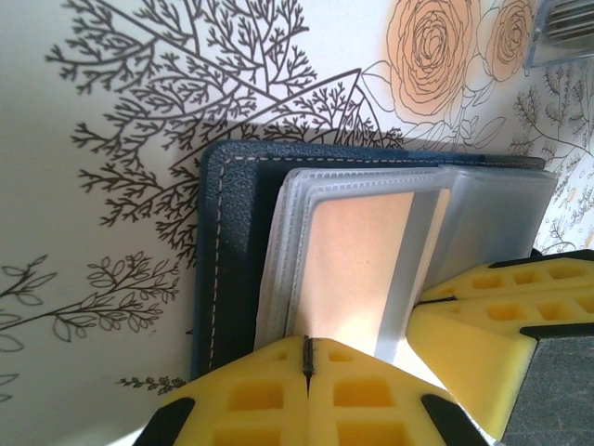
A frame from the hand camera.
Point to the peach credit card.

(357,268)

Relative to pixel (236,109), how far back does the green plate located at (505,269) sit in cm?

can't see any green plate

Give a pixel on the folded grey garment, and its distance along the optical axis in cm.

not visible

